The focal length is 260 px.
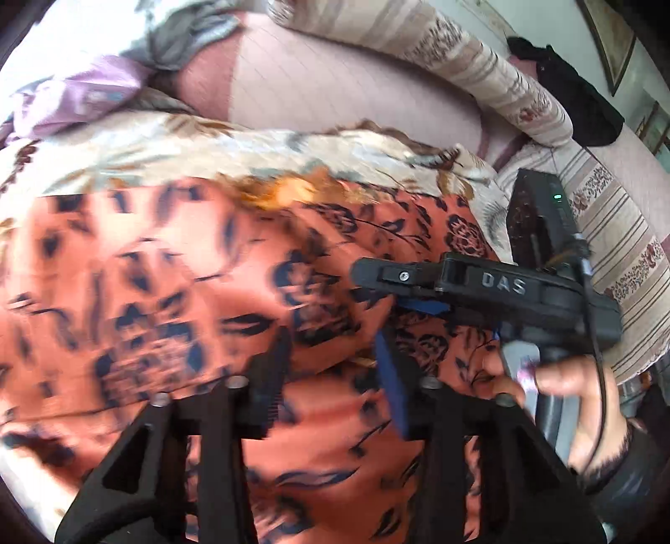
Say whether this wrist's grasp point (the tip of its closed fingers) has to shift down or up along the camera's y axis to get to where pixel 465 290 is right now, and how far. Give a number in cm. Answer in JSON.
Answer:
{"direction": "up", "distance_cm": 2.8}

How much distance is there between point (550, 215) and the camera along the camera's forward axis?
0.353 feet

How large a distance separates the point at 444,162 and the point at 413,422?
1.764 ft

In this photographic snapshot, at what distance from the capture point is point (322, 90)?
0.359 metres

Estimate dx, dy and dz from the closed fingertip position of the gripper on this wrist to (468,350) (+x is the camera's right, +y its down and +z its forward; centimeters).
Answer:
(13.8, 4.3, 9.4)

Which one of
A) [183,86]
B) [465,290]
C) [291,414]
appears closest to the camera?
[465,290]

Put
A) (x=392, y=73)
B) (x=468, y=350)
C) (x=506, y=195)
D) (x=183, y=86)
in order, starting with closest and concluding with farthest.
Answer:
(x=468, y=350) < (x=183, y=86) < (x=392, y=73) < (x=506, y=195)

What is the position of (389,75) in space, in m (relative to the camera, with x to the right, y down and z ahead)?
(0.111, -0.382, 0.380)

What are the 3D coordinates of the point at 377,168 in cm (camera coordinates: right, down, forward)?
(7.2, -16.6, 38.0)

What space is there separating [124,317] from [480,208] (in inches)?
23.03

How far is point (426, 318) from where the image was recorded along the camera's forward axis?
21.5 cm

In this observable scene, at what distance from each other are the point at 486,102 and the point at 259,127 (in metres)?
0.470

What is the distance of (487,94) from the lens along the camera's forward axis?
35.2cm

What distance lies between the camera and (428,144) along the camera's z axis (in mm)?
475

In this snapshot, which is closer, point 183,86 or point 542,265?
point 542,265

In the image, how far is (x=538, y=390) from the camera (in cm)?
10.7

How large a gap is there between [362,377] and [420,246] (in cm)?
16.1

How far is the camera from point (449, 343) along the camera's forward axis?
0.214m

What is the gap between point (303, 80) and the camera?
0.337 m

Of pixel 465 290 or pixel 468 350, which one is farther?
pixel 468 350

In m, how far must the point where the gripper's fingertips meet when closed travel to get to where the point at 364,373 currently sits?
0.049

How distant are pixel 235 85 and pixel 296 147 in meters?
0.150

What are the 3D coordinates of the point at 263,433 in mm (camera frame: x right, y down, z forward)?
(-21, 48, 65)

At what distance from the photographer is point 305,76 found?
0.334 meters

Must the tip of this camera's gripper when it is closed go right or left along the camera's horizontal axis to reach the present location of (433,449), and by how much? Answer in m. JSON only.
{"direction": "right", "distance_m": 0.026}

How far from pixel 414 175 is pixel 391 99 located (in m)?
0.170
